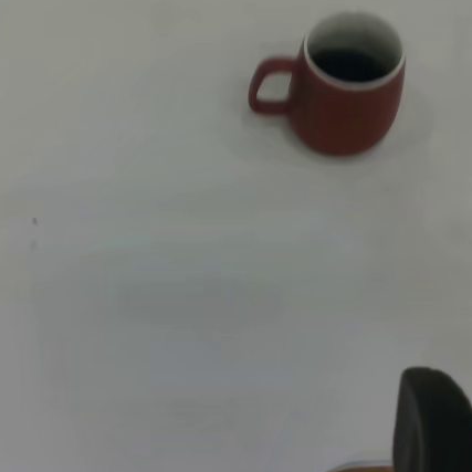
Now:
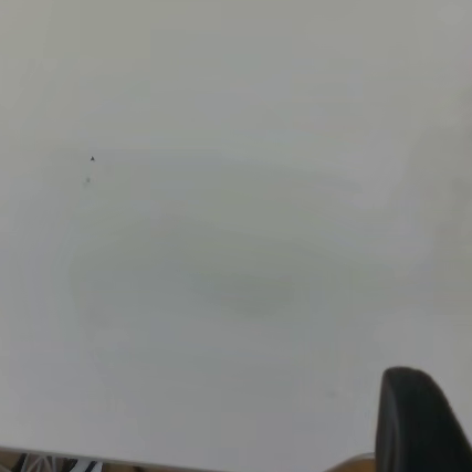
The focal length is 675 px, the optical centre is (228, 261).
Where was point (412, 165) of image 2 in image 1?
[341, 177]
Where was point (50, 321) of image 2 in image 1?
[15, 390]
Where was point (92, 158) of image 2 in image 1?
[32, 222]
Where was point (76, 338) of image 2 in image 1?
[44, 403]
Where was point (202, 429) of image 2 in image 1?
[181, 470]
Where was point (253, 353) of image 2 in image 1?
[218, 386]
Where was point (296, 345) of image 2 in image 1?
[258, 371]
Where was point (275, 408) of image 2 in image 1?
[248, 436]
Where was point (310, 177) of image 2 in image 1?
[246, 205]
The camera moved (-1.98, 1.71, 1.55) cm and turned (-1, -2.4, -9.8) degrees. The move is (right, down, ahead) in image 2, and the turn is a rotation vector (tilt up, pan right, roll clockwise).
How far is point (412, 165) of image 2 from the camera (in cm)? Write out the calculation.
Match in image 1: (341, 177)
Lens distortion: small
Without the rotation = (341, 177) rotated by (1, 2.4, 9.8) degrees = (384, 187)
Shift in x = 384 − 412 = -28 px
Pixels from centre = 384 − 228 = 156 px
Depth = (focal length × move right − pixels from centre × move ahead) / shift = (675 × (-1.98) − 156 × 1.55) / (-28) = (-1336.5 − 241.8) / (-28) = -1578.3 / (-28) = 56.4 cm
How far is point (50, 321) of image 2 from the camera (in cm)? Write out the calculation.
Match in image 1: (15, 390)
Lens distortion: small
Without the rotation = (15, 390) rotated by (1, 2.4, 9.8) degrees = (29, 341)
Shift in x = 29 − 50 = -21 px
Pixels from centre = 29 − 228 = -199 px
Depth = (focal length × move right − pixels from centre × move ahead) / shift = (675 × (-1.98) − (-199) × 1.55) / (-21) = (-1336.5 − (-308.45)) / (-21) = -1028.05 / (-21) = 49.0 cm
